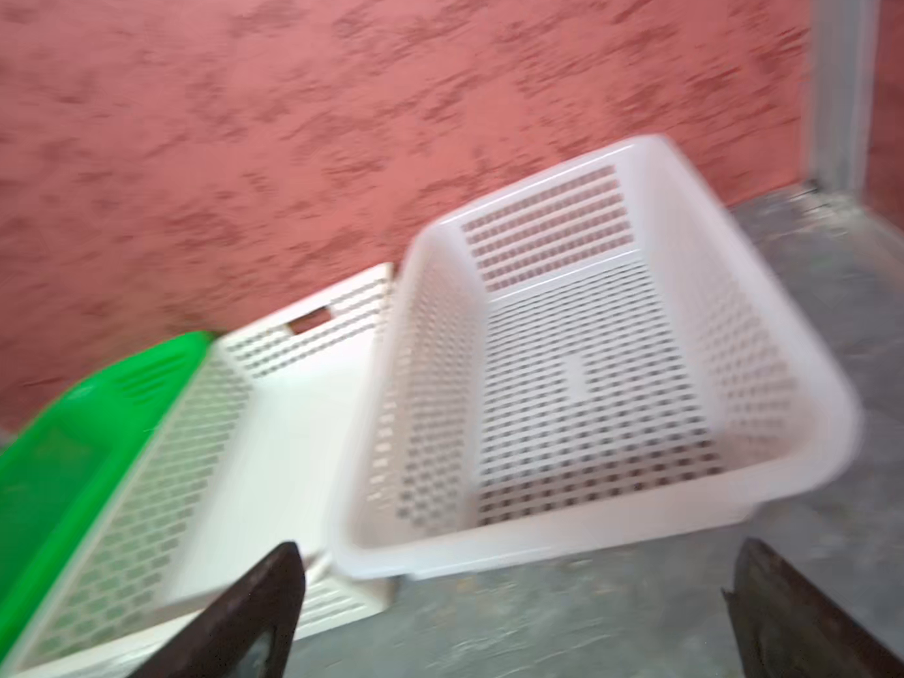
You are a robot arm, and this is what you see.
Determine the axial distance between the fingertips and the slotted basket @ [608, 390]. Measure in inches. approximately 9.1 inches
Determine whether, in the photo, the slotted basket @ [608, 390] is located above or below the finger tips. above
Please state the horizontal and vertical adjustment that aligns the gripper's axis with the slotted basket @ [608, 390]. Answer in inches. right 3.0 inches / down 4.6 inches
